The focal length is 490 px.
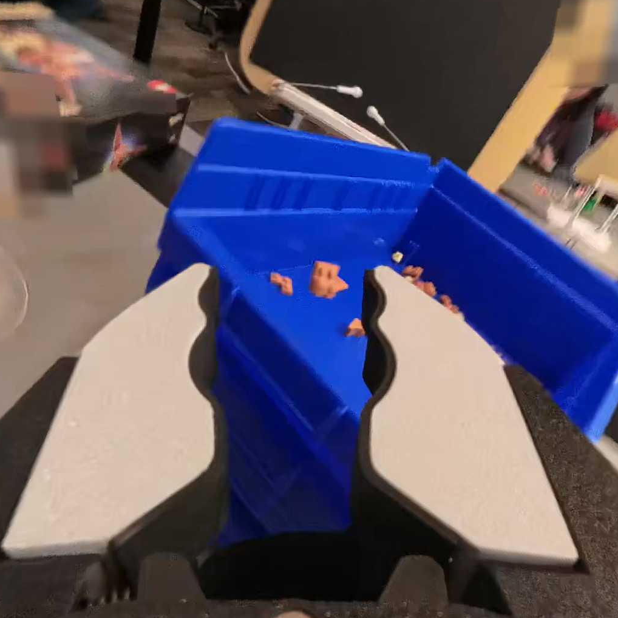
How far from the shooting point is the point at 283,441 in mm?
238

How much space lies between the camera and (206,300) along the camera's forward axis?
11.9cm

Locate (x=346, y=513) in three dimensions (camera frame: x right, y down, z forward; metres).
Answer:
(0.016, 0.091, 0.220)

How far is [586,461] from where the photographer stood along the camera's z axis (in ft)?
0.253

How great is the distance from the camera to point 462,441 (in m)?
0.079

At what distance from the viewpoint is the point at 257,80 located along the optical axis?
0.573 meters

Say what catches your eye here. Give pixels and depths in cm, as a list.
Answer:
- blue bin (499, 288): 43.7 cm

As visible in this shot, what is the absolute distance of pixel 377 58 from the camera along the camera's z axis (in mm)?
524

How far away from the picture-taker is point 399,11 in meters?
0.508

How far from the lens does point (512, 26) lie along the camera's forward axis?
482mm
